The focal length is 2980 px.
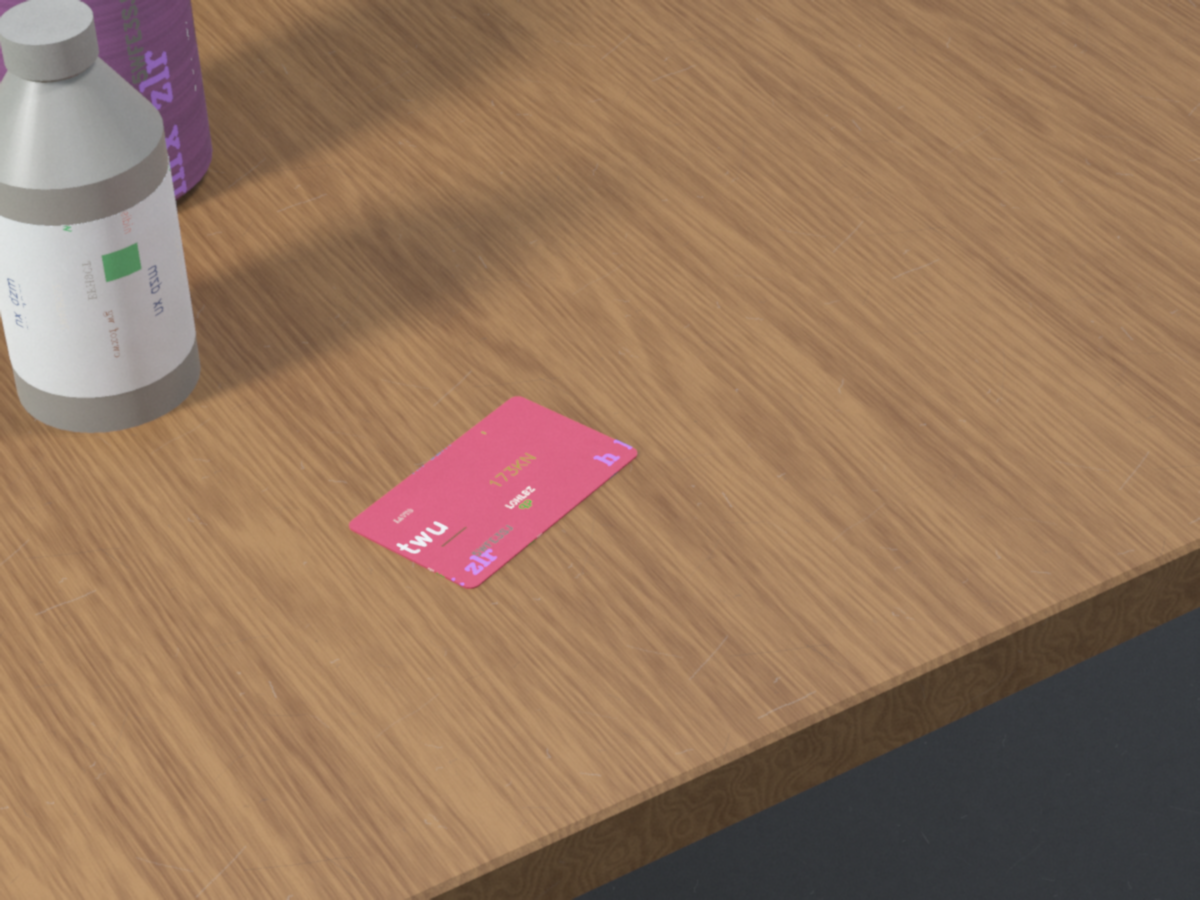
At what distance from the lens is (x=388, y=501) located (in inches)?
38.11

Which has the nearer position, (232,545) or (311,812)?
(311,812)

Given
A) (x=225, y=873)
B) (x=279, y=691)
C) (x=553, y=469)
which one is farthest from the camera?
(x=553, y=469)

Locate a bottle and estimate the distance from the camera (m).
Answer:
(87, 233), 0.956 m

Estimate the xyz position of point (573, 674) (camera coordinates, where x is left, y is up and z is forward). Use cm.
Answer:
(0.8, -6.8, 90.0)

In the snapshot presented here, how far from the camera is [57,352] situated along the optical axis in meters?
0.985

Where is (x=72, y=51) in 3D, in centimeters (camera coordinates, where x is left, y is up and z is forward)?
(16.6, 12.5, 93.6)

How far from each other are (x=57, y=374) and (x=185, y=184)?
139mm

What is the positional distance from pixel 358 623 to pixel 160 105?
25.3cm

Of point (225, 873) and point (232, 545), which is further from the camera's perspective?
point (232, 545)

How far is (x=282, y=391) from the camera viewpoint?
101.9 centimetres

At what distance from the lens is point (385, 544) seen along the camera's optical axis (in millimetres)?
951

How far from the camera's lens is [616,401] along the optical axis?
100.7cm

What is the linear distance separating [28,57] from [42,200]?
0.150ft

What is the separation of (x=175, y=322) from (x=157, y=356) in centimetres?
1.3

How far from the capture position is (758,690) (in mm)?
891

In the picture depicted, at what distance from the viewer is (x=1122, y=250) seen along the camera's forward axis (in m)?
1.064

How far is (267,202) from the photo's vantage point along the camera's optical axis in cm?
111.2
